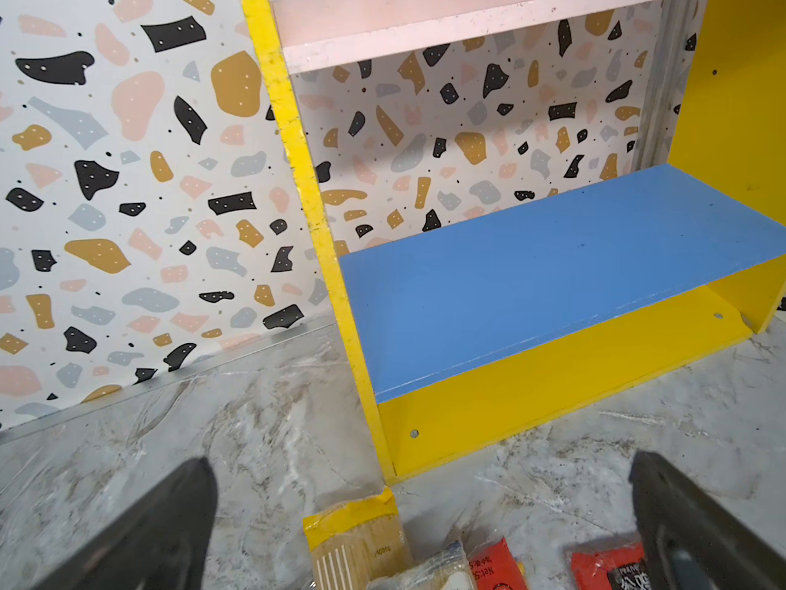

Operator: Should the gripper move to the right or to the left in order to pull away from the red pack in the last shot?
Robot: Left
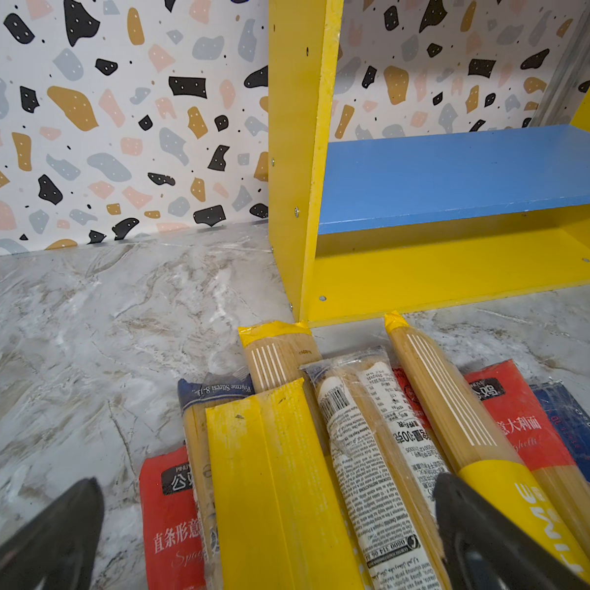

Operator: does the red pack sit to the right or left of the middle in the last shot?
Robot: Left
